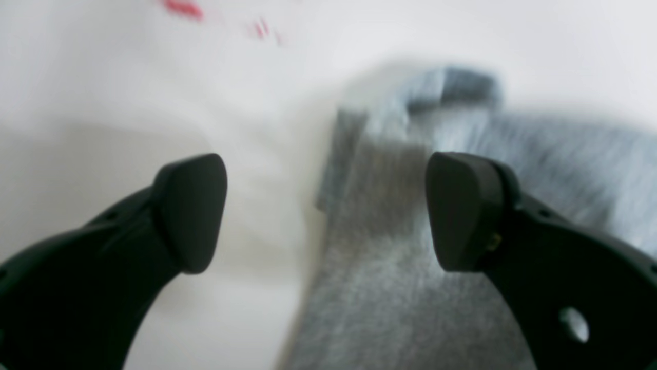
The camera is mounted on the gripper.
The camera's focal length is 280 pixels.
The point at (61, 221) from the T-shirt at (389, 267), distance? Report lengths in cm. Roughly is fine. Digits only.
17
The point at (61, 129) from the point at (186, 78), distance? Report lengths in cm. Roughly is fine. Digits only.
7
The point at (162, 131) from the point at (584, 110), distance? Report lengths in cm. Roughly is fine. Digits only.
23
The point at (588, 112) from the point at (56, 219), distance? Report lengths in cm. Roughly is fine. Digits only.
30
